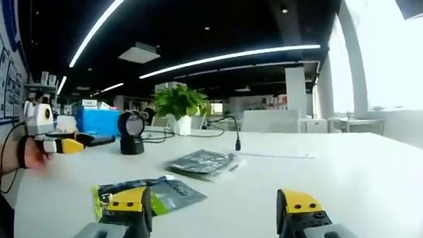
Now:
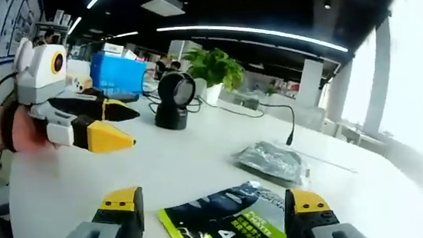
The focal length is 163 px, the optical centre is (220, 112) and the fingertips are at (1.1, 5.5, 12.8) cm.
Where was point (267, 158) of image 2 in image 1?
[196, 161]
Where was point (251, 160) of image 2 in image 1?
[176, 163]
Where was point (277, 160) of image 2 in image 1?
[204, 161]
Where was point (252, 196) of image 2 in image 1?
[156, 183]
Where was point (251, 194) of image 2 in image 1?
[157, 182]
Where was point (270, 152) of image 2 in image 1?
[202, 156]
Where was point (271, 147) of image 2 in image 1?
[207, 152]
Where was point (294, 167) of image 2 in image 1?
[220, 164]
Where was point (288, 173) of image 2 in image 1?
[207, 168]
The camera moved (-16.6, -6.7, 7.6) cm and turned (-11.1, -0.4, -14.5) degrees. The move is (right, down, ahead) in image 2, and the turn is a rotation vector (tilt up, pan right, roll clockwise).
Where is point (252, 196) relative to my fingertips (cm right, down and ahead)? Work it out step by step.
In image 1: (156, 183)
Lens distortion: too large to triangulate
Estimated depth ≈ 18.8 cm
Right of the camera ≈ 4.1 cm
Down from the camera ≈ 10.8 cm
Offset = (right, down, depth) − fingertips = (4.1, 10.8, 18.8) − (1.1, 5.5, 12.8) = (3.0, 5.3, 6.0) cm
Would closing now pinch that exact spot? no
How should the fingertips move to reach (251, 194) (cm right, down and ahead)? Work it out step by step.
In image 1: (157, 182)
Lens distortion: too large to triangulate
Estimated depth ≈ 19.2 cm
Right of the camera ≈ 4.1 cm
Down from the camera ≈ 10.8 cm
Offset = (right, down, depth) − fingertips = (4.1, 10.8, 19.2) − (1.1, 5.5, 12.8) = (3.0, 5.3, 6.4) cm
Would closing now pinch that exact spot? no
